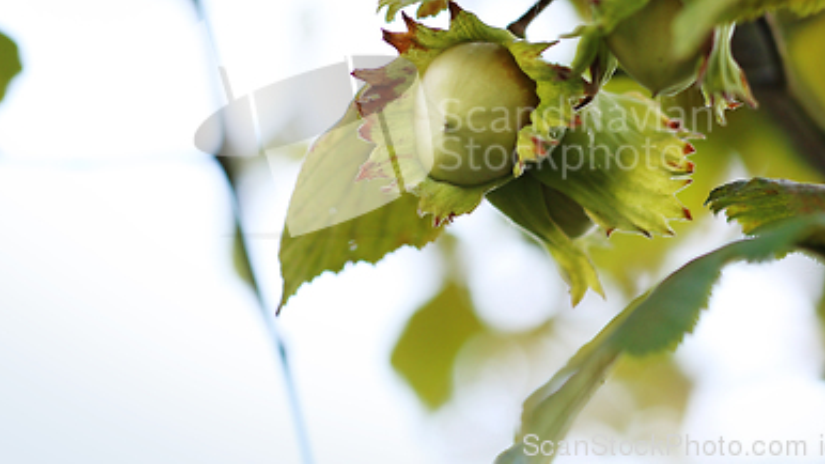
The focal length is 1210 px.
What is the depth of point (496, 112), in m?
0.152
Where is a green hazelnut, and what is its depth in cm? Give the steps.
Position in the image: (471, 114)
Endpoints: (454, 182), (490, 43)
Size in pixels = sqrt((490 - 454)**2 + (182 - 43)**2) = 144 px
Actual size ~ 1.8 cm
Depth = focal length * actual size / size in pixels = 1210 * 1.8 / 144 = 15.1 cm
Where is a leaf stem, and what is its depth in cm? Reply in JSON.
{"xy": [541, 3], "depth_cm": 15.8}
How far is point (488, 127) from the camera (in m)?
0.152
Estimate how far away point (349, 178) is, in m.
0.166
